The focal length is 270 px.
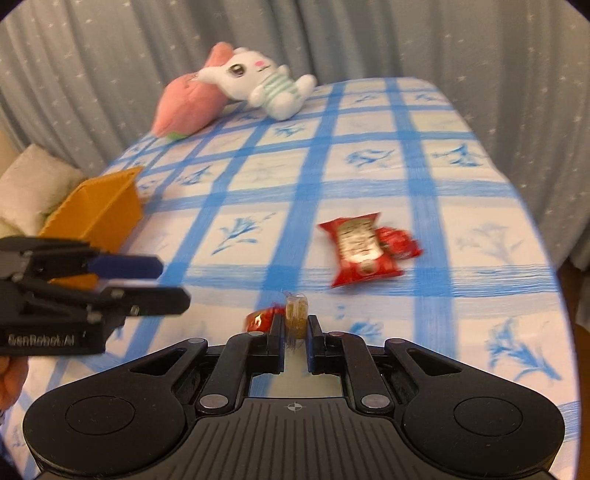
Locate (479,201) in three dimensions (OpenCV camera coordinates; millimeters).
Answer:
(177, -52, 217)

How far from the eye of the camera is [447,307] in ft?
0.547

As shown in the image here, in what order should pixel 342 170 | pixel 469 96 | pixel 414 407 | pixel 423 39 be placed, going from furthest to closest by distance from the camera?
pixel 469 96 → pixel 423 39 → pixel 342 170 → pixel 414 407

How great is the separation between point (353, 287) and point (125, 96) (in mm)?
976

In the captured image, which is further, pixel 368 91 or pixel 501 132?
pixel 501 132

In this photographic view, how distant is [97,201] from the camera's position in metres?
0.386

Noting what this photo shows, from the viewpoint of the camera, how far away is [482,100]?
504mm

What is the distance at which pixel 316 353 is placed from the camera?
0.091 m

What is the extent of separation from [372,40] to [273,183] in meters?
0.514

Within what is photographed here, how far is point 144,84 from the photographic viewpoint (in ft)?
2.158

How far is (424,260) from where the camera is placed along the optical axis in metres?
0.197

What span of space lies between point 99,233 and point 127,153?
49.0 centimetres

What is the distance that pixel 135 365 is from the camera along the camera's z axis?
66 mm

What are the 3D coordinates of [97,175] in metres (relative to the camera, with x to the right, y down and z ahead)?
(-0.916, -0.375, 1.010)

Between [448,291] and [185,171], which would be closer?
[448,291]

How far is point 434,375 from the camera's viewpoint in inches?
2.71

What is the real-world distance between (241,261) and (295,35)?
0.593m

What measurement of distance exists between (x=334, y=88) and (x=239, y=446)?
637 mm

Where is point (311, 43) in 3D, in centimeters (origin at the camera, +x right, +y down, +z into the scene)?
(4.2, -51.9, 52.8)

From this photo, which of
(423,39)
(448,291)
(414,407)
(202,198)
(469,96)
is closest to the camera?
(414,407)

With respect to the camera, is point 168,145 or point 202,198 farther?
point 168,145

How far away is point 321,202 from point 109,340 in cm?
25.7

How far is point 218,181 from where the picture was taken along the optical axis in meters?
0.350
